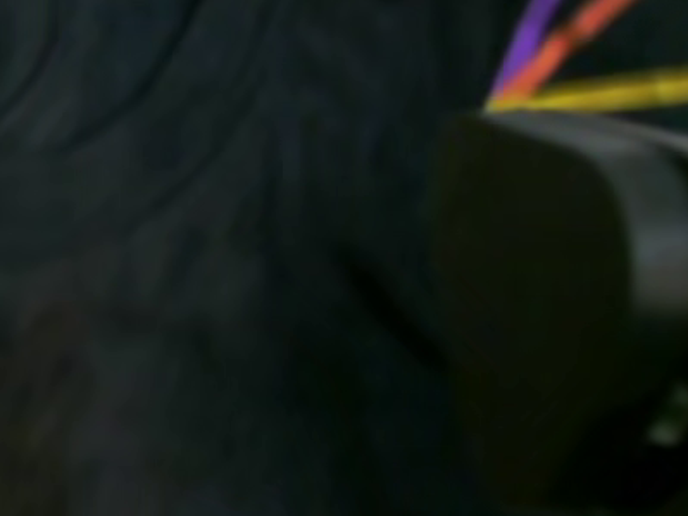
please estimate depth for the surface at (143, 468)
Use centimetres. It's about 20.5 cm away.
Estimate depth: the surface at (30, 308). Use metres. That's 0.190 m.
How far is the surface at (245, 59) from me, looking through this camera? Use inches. Roughly 8.7 in from the viewpoint.
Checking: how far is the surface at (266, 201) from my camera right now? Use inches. Estimated at 8.8 in.
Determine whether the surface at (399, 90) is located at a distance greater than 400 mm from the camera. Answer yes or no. No.
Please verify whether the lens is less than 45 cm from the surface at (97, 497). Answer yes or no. Yes.
